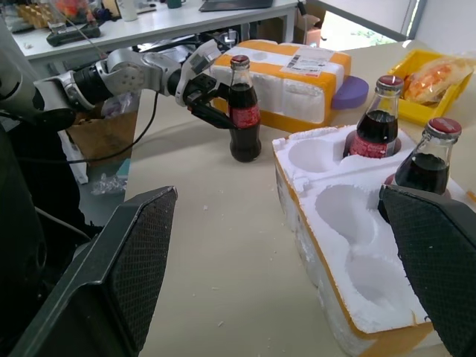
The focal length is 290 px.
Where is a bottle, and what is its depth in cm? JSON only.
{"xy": [245, 145], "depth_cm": 49.8}
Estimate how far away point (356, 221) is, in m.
0.322
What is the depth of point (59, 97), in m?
0.466
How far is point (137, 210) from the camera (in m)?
0.074
